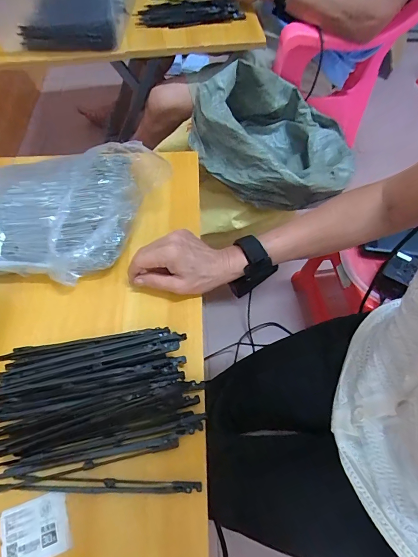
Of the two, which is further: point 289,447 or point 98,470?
point 289,447

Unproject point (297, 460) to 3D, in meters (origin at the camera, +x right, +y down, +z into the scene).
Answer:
(0.120, 0.247, 0.463)

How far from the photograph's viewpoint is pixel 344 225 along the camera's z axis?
398 millimetres

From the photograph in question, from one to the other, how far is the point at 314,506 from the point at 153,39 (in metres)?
0.87

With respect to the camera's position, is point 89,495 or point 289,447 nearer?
point 89,495

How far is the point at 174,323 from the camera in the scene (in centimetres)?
39.6

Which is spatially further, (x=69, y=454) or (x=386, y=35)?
(x=386, y=35)

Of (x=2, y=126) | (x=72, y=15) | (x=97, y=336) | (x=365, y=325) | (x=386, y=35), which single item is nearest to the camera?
(x=97, y=336)

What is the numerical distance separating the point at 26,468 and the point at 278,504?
1.016 feet

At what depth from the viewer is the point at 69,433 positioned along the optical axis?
33.1cm

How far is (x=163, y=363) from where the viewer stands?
359 millimetres

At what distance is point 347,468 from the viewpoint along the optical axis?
0.40 meters

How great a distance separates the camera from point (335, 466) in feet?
1.46

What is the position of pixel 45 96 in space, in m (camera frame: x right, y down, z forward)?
(-0.639, -0.715, 1.336)

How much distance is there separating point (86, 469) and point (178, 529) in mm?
101

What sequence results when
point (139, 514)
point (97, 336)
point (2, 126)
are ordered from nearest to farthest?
point (139, 514) < point (97, 336) < point (2, 126)

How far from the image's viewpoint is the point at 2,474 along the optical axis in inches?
12.65

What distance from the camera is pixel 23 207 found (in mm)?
449

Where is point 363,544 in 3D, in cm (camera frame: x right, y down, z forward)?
(17.8, 30.6, 39.2)

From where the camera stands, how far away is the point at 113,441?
13.04 inches

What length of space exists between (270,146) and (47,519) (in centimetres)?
81.2

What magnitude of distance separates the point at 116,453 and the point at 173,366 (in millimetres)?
97

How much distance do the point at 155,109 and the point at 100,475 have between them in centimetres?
74.5
